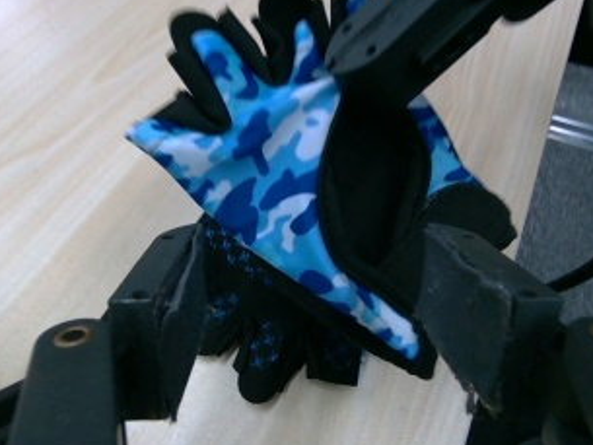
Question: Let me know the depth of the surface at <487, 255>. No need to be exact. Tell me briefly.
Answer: That's 82 mm.

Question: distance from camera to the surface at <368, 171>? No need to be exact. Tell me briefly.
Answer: I'd estimate 132 mm.

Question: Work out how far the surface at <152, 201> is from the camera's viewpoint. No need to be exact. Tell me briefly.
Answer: About 209 mm from the camera.

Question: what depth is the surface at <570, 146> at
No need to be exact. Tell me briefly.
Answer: Approximately 1065 mm.

